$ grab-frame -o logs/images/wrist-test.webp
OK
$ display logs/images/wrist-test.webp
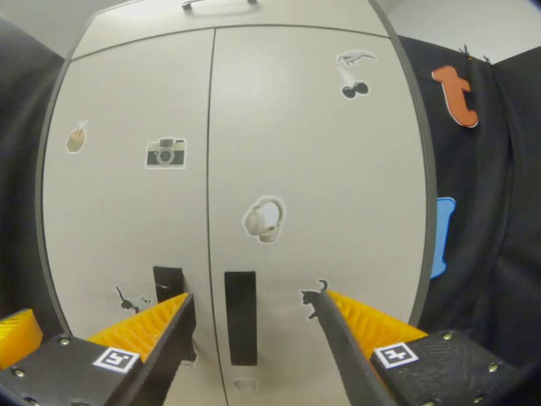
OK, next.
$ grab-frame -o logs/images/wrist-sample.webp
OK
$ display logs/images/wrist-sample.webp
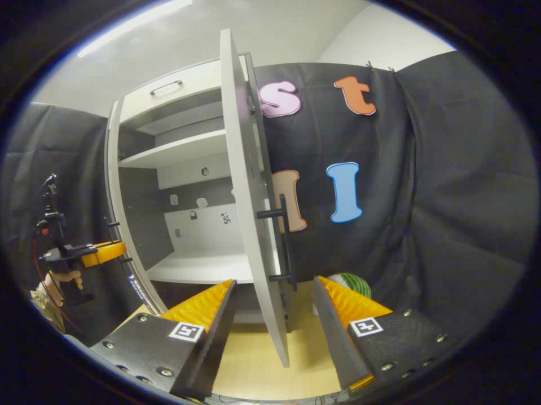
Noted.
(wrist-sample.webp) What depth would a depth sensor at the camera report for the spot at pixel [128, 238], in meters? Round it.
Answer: 0.37
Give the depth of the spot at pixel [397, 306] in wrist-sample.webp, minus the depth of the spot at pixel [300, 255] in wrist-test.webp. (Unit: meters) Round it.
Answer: 0.41
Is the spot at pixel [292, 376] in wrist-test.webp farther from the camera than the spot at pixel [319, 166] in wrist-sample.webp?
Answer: No
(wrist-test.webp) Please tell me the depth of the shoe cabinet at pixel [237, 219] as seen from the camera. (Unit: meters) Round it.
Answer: 0.22
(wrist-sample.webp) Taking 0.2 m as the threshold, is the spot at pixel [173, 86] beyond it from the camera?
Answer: Yes
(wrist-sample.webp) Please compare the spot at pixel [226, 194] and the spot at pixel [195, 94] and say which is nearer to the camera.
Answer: spot at pixel [195, 94]
